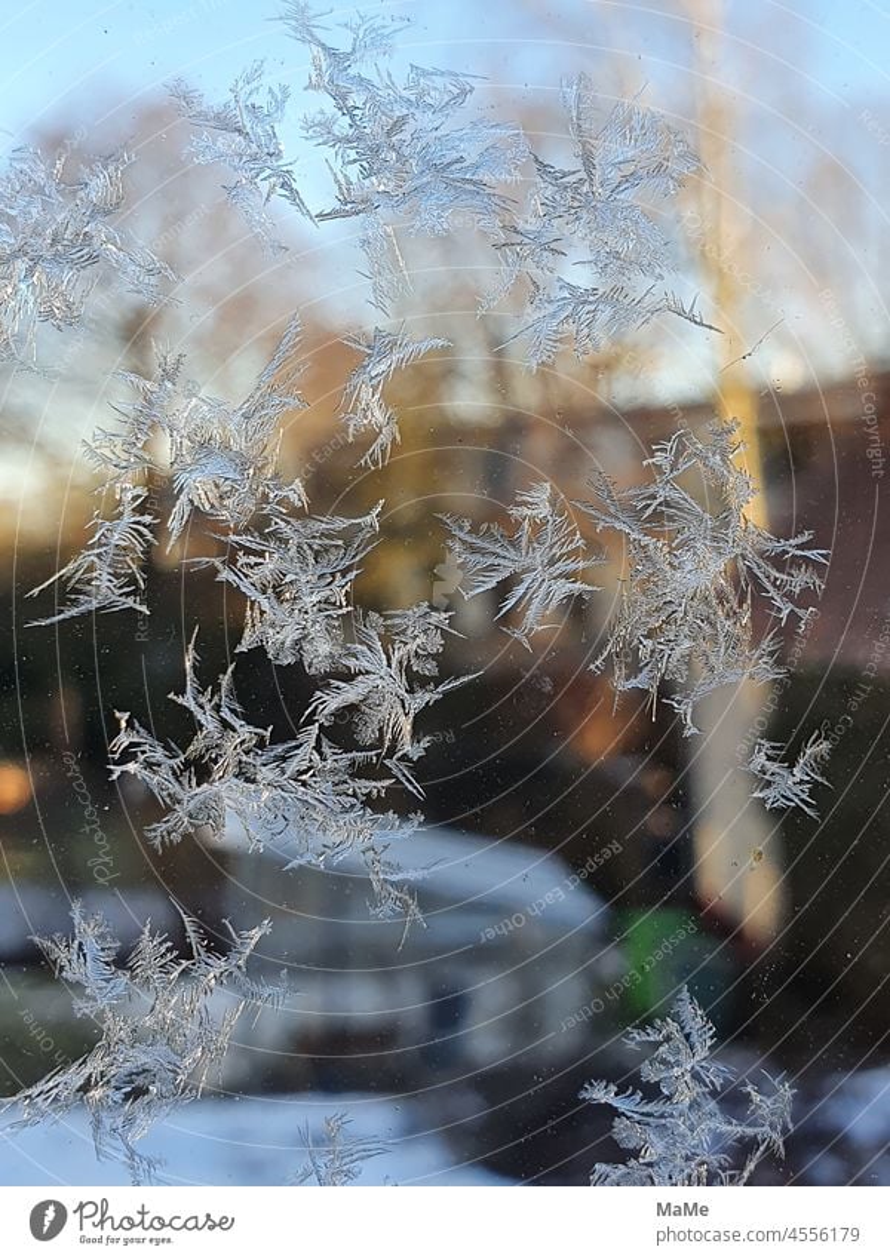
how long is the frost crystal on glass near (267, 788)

3.2 centimeters

